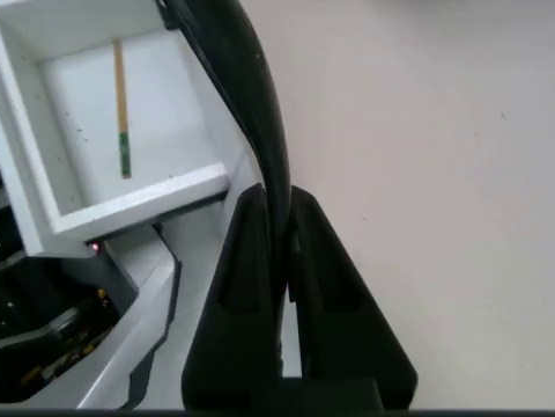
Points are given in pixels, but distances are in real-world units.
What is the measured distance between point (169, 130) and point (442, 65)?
46.4cm

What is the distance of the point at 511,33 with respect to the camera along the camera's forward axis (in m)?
0.259

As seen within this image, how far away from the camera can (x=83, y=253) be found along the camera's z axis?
1.863 feet

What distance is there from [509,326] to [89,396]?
68.1 centimetres

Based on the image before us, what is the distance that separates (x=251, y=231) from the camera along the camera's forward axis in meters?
0.104

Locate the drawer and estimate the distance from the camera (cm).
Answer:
[4,116], 42.9 cm

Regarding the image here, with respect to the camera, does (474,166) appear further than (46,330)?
No

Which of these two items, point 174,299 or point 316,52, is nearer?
point 316,52

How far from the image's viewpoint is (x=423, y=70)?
0.789 ft

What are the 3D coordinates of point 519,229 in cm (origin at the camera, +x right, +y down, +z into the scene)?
(14.7, 1.3, 24.1)

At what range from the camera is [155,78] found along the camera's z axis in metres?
0.613

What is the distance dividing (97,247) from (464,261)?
25.18 inches

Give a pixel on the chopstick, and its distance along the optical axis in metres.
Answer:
(121, 104), 0.601 metres

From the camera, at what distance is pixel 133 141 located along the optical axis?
0.599m

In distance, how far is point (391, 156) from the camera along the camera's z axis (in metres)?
0.228

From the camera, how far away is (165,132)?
608 millimetres

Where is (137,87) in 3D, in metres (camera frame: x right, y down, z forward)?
(-0.235, -0.200, 0.607)

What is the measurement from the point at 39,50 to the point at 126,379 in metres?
0.585

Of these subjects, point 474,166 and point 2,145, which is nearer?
point 474,166
